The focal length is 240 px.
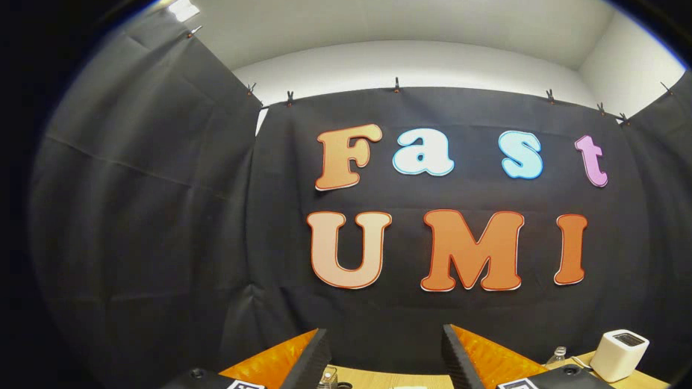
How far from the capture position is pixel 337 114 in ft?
3.69

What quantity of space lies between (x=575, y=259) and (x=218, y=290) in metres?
1.34

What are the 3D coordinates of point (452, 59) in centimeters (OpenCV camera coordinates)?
(61.6, -100.9, 118.0)

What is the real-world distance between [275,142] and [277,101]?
0.38 meters

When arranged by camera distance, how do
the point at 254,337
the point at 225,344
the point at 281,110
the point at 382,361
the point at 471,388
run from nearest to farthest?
the point at 471,388 → the point at 225,344 → the point at 382,361 → the point at 254,337 → the point at 281,110

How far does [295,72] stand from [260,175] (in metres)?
0.93

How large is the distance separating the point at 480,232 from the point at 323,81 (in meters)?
1.25

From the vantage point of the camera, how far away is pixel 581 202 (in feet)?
1.98

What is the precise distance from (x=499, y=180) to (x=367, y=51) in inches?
51.58

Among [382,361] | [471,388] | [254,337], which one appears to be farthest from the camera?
[254,337]

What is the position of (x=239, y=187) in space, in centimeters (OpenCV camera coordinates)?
(-46.0, -4.8, 96.5)

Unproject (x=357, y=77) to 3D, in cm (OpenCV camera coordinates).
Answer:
(4.3, -77.0, 122.3)

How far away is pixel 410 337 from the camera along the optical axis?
26.84 inches

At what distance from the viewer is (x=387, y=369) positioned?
666mm

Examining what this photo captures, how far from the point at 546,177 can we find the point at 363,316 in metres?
0.95

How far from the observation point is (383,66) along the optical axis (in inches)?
48.08

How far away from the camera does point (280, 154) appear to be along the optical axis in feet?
3.67

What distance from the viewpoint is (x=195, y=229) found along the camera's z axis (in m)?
0.67

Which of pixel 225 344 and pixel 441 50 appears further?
pixel 441 50

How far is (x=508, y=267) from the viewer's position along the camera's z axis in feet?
2.12

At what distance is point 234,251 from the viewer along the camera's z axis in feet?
2.78

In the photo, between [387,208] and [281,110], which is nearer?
[387,208]

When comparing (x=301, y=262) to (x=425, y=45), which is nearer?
(x=301, y=262)
